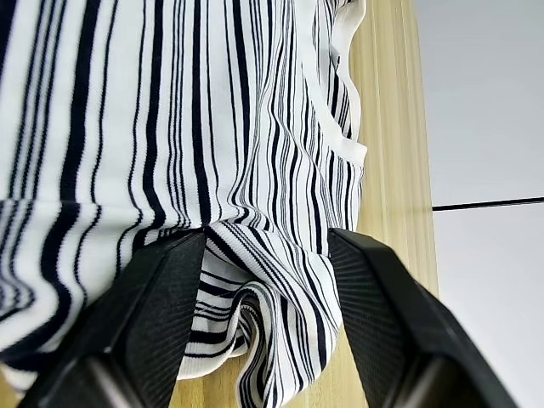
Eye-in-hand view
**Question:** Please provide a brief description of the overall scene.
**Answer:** A black two-fingered gripper is positioned over a white garment with dark stripes, which lies on a light wooden surface. The fabric is gathered into folds between the gripper's fingers. To the right of the wooden surface is a pale grey area crossed by a thin dark line.

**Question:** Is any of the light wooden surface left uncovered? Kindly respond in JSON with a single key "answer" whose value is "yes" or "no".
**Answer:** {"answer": "yes"}

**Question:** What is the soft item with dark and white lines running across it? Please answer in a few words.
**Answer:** A striped knit garment

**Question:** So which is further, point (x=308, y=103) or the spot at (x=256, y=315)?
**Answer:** Point (x=308, y=103)

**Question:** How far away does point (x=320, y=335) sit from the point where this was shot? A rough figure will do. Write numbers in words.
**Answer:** Thirteen centimetres

